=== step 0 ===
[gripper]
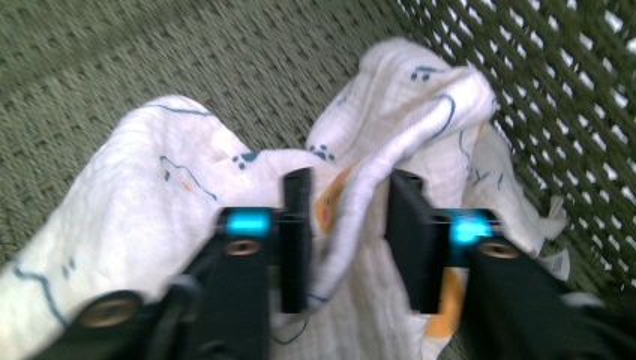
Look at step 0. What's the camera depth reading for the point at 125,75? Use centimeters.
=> About 18.2 centimeters.
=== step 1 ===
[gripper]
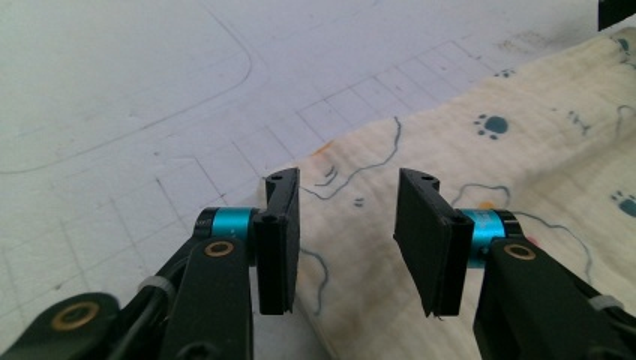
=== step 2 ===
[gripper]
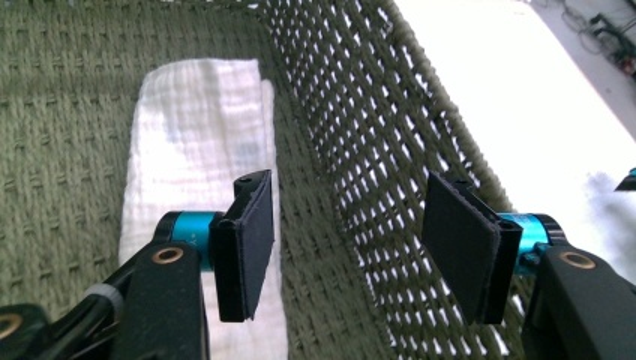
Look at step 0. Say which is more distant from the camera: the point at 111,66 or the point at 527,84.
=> It's the point at 111,66.
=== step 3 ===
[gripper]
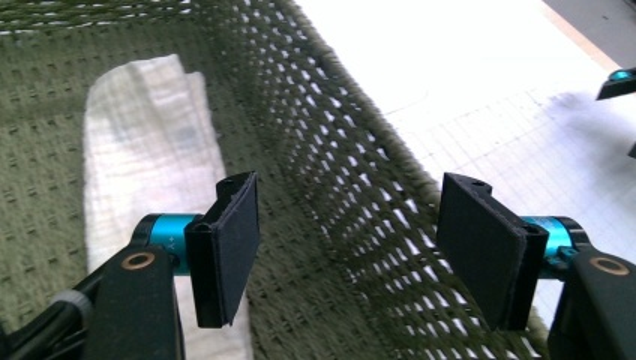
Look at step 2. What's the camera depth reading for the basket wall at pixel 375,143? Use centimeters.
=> 18.0 centimeters from the camera.
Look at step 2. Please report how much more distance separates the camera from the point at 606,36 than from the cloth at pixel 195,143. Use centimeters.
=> Looks like 261.1 centimeters.
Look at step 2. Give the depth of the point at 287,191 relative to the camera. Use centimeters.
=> Estimated at 21.8 centimeters.
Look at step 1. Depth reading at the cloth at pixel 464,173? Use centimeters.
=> It's roughly 15.8 centimeters from the lens.
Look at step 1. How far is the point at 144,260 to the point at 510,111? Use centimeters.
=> Somewhere around 19.3 centimeters.
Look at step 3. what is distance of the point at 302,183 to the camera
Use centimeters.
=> The depth is 22.9 centimeters.
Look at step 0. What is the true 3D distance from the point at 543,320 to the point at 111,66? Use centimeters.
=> That's roughly 22.0 centimeters.
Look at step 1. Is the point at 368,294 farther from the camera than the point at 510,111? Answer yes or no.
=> No.
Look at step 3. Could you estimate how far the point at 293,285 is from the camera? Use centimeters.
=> Approximately 20.9 centimeters.
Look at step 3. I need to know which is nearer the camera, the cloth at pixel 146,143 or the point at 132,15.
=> That's the cloth at pixel 146,143.
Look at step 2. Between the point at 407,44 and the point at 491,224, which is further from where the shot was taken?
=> The farther one is the point at 407,44.
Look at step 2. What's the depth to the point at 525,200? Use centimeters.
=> 33.5 centimeters or so.
